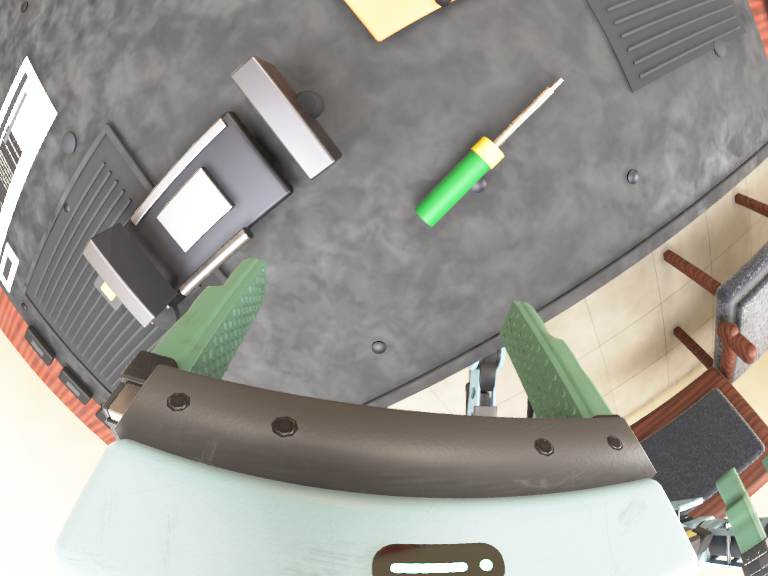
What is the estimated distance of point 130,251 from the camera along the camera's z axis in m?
0.34

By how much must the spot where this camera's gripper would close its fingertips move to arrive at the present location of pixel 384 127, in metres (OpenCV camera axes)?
(-0.002, -0.178, 0.196)

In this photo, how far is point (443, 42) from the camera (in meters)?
0.30

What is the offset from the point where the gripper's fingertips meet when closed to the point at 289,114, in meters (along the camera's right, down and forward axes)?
(-0.079, -0.146, 0.099)

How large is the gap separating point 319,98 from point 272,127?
0.06 metres

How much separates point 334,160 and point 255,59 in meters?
0.11

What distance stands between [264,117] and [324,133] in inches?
2.52

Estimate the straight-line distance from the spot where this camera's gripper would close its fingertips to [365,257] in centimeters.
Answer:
26.9

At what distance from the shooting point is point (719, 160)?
33.9cm

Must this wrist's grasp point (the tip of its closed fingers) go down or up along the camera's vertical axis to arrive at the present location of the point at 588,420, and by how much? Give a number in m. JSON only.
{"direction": "down", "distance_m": 0.026}

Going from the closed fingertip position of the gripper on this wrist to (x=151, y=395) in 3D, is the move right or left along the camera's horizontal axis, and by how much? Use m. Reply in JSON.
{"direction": "left", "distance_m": 0.046}

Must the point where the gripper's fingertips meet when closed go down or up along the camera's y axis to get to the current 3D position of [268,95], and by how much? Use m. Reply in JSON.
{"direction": "up", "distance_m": 0.162}

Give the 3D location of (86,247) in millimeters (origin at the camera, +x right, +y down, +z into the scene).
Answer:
(-330, -45, 287)

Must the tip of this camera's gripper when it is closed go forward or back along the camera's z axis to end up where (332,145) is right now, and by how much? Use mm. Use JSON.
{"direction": "forward", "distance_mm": 148}

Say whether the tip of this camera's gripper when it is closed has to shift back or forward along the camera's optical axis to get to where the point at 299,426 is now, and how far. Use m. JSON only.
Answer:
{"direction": "back", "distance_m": 0.096}

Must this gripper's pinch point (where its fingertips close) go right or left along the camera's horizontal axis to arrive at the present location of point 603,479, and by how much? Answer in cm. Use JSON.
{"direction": "right", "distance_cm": 4.1}

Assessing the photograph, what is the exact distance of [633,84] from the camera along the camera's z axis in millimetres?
305

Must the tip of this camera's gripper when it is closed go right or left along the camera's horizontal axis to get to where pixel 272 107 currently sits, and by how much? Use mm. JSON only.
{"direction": "left", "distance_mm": 94}

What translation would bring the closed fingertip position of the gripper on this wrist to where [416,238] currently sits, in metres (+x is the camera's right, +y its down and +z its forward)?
(0.036, -0.064, 0.254)

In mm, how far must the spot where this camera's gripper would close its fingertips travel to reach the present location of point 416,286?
286
